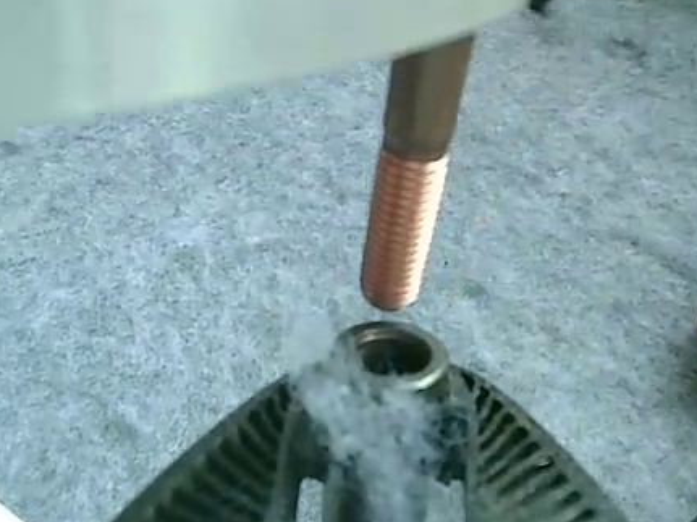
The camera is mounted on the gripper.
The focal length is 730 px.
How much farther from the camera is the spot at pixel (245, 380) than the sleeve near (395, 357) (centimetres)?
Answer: 12.2 cm.
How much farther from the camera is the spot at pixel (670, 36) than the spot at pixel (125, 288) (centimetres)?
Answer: 6.6 cm.
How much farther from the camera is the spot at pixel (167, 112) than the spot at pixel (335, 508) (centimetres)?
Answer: 21.6 cm.
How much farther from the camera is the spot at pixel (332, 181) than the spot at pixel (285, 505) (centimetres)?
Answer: 19.7 cm.
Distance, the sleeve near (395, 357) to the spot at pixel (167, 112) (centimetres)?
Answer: 24.0 cm.
